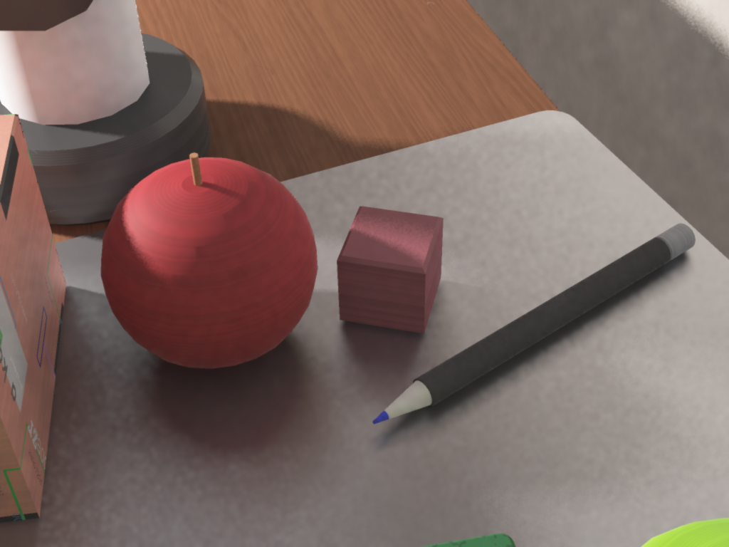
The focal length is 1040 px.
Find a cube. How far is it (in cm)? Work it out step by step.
Position in the image: (390, 268)
Opposite edges: (379, 325), (398, 211)
Span in the image = sqrt((398 - 379)**2 + (325 - 211)**2) = 116 px
Actual span ~ 3.9 cm
Distance from the camera = focal length * actual span / span in the image = 1040 * 3.9 / 116 = 35.0 cm
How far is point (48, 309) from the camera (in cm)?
33.7
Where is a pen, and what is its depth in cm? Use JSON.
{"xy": [539, 323], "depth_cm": 33.9}
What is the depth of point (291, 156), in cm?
43.2
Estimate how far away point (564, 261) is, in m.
0.376
